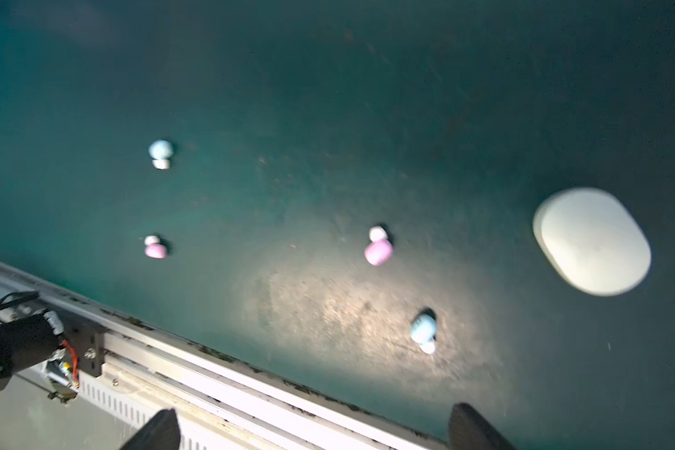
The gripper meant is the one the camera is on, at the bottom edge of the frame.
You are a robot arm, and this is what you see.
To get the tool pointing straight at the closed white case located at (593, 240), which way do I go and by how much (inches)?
right: 6.5; up: 0.7
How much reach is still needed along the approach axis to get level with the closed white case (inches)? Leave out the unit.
3.8
